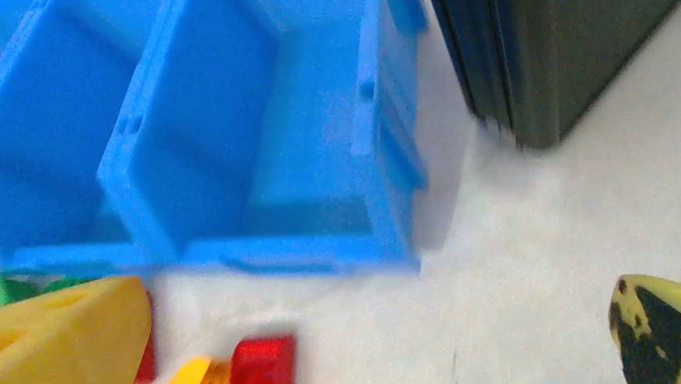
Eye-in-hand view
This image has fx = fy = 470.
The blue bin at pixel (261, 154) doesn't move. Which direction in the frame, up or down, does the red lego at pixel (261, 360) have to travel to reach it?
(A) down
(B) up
B
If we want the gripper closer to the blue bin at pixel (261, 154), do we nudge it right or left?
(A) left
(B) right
A
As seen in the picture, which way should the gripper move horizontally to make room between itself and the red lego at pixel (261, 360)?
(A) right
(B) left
A
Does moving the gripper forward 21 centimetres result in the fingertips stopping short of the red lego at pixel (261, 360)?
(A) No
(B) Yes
A
